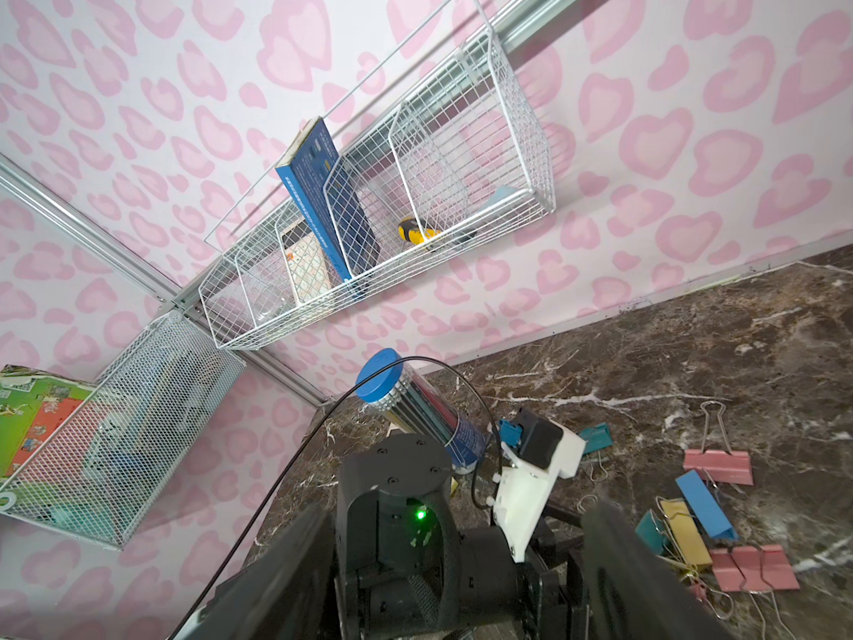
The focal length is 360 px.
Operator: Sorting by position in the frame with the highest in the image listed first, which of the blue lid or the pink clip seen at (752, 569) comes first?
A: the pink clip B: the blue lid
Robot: B
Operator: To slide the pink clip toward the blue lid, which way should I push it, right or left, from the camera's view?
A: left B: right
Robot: A
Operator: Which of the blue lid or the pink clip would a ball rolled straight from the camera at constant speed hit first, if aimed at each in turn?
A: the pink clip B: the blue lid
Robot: A
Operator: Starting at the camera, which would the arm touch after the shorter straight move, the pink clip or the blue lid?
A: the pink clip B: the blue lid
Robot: A
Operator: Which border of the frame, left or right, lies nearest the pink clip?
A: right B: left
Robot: A
